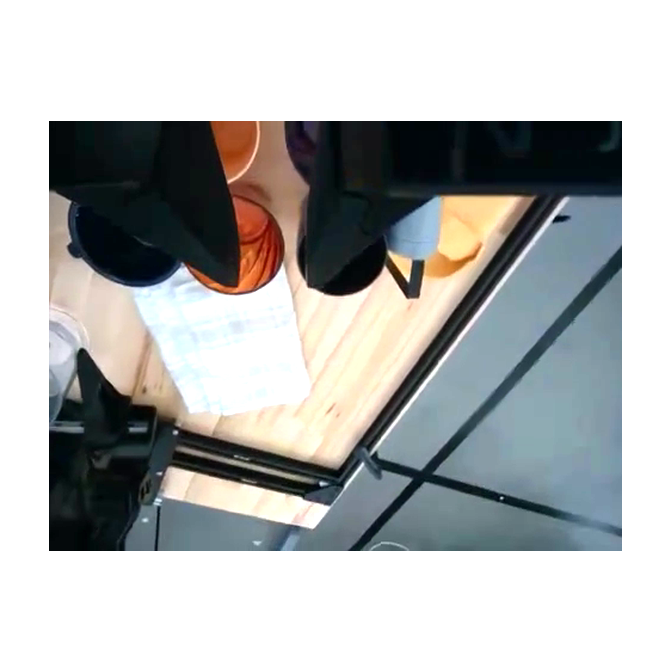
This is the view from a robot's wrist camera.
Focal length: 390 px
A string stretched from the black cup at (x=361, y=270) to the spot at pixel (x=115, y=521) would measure 43.5 centimeters.
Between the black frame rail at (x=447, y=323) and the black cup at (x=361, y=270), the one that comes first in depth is the black cup.
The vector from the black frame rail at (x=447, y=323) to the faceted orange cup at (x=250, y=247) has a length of 31.8 centimeters.
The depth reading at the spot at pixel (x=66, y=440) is 32.0 centimeters.
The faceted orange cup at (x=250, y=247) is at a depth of 42.7 centimeters.
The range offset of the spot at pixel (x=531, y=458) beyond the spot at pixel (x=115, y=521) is 175.0 centimeters.
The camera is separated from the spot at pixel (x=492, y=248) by 53.6 centimeters.
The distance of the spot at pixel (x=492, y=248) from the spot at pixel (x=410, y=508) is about 213.3 centimeters.
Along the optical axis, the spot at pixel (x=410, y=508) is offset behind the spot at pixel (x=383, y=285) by 178.3 centimeters.
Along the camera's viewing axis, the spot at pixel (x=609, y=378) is 195.1 centimeters out.
